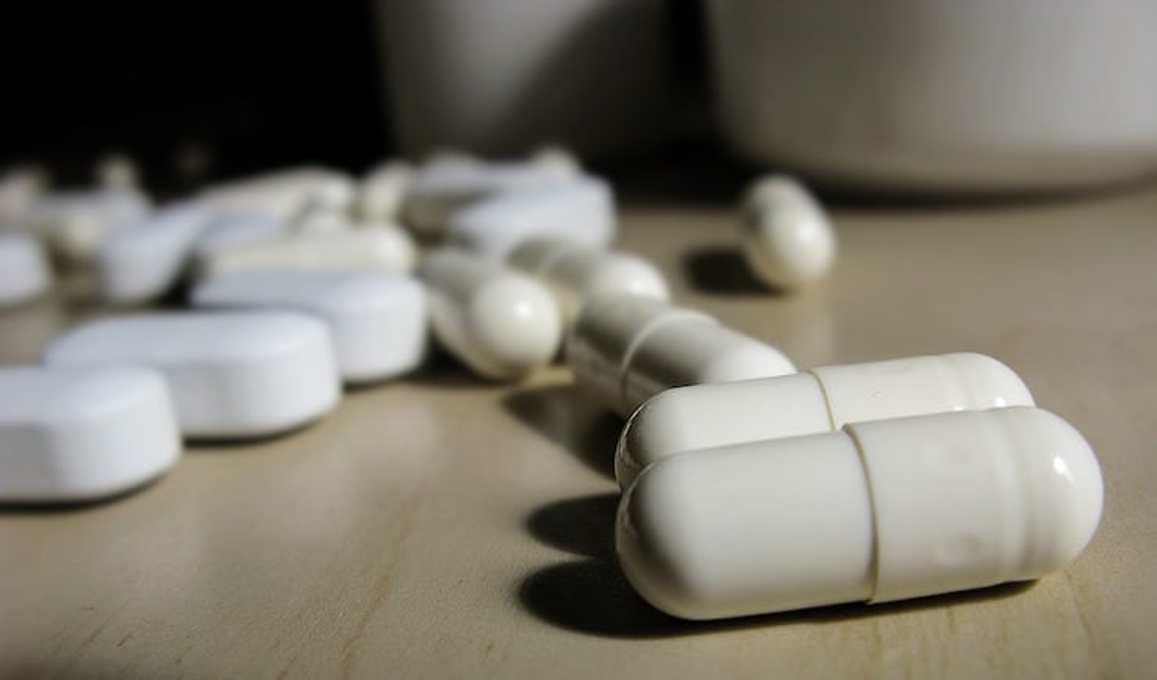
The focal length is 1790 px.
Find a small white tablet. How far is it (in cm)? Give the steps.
Position in the image: (219, 365)
Edges: (53, 343), (338, 383)
Apparent size = √((338 - 53)² + (383 - 343)²) = 288 px
Real size ≈ 1.7 cm
Depth = focal length × real size / apparent size = 1790 × 1.7 / 288 = 10.6 cm
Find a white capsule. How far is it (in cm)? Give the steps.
Position in the image: (860, 515)
Edges: (616, 547), (1099, 482)
Apparent size = √((1099 - 616)² + (547 - 482)²) = 487 px
Real size ≈ 2.1 cm
Depth = focal length × real size / apparent size = 1790 × 2.1 / 487 = 7.7 cm
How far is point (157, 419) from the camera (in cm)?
10.1
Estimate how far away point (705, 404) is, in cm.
8.5
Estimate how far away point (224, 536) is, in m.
0.10
